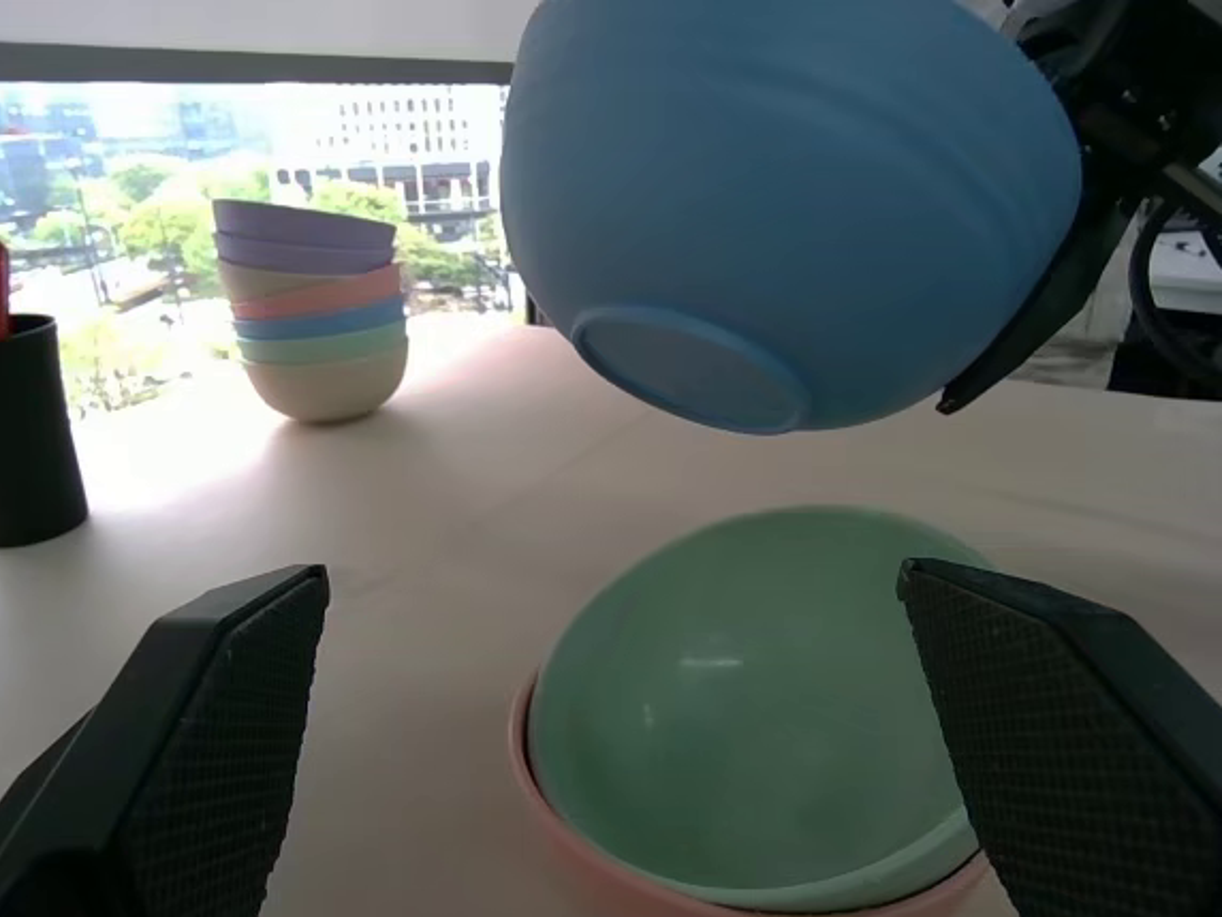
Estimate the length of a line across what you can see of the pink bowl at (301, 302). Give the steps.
Real size ≈ 11.9 cm
Endpoints: (236, 318), (400, 280)
Apparent size = √((400 − 236)² + (318 − 280)²) = 168 px
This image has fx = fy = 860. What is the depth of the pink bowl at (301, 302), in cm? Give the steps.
Depth = focal length × real size ÷ apparent size = 860 × 11.9 ÷ 168 = 60.9 cm
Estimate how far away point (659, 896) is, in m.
0.176
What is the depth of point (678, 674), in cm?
26.6
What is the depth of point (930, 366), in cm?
20.8
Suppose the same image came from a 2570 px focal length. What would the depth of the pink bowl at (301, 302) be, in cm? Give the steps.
Depth = focal length × real size ÷ apparent size = 2570 × 11.9 ÷ 168 = 182.0 cm
